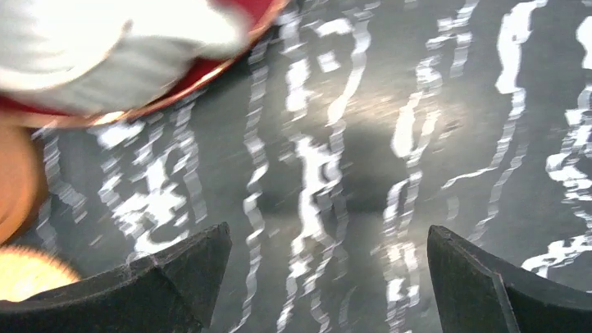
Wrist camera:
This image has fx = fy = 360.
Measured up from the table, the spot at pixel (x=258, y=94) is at 0in.
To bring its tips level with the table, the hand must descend 3in.
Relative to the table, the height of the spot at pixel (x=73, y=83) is 3in.
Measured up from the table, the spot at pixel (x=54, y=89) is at 3in.
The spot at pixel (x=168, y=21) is 3in above the table.
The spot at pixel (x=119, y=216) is 0in above the table.
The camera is 9in above the table.
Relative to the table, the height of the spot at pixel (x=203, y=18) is 3in.
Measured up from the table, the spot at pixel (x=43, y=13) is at 2in.
